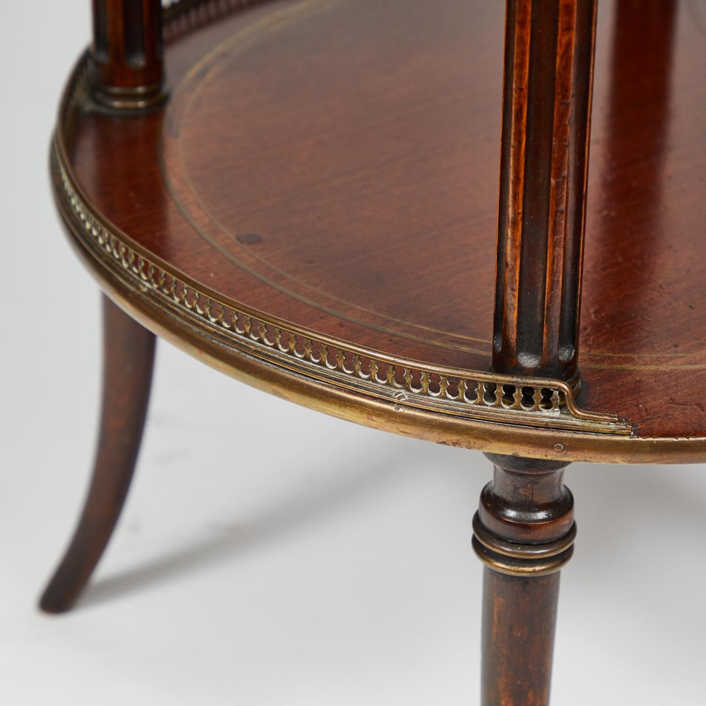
Operator: Camera-to-brass ring on leg @ [522, 553] range? Use m. Roughly is fine. Answer in JSON.
Robot: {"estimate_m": 1.02}
Operator: Camera-to-wooden leg foot @ [109, 452] range? Use m. Roughly is fine. Answer in JSON.
Robot: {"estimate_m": 1.29}
Operator: Camera-to-spot at [635, 83] range? Use m. Roughly is fine. Answer in JSON.
Robot: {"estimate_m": 1.23}
Operator: Camera-to-spot at [322, 359] range? Use m. Roughly is fine. Answer in JSON.
Robot: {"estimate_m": 1.00}
